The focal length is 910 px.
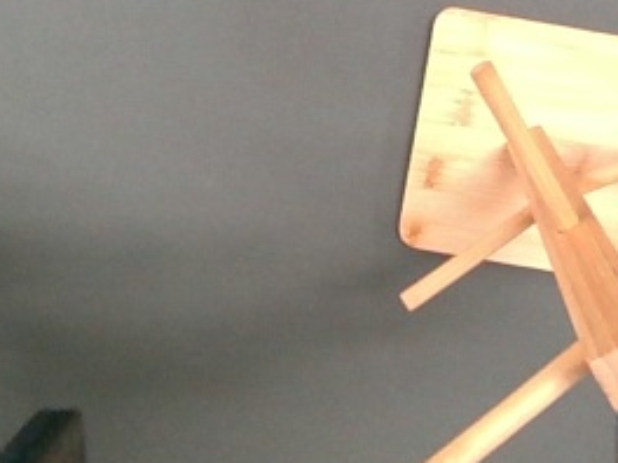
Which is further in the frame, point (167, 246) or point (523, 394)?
point (167, 246)

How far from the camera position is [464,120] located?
0.58m

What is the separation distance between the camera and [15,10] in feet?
1.99

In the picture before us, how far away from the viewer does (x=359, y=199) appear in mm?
613

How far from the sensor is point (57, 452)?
0.15 meters

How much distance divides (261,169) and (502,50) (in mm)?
179

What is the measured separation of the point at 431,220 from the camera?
60.2 cm

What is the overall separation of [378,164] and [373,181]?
0.038 ft

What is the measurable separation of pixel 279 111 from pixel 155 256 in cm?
13.5

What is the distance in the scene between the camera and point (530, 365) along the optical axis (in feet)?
2.07

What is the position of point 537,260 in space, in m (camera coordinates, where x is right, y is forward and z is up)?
(0.155, 0.608, -0.019)

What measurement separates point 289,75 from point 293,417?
0.24 meters

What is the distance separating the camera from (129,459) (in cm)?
68.9

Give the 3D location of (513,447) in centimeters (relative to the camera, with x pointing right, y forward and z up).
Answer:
(14.5, 64.9, -15.1)

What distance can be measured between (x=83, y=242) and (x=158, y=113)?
0.349ft

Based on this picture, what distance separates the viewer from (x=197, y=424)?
2.214 feet

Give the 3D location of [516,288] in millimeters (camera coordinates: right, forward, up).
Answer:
(142, 617, -38)

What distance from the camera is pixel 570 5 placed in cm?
55.7

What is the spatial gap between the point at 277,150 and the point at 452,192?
120 mm
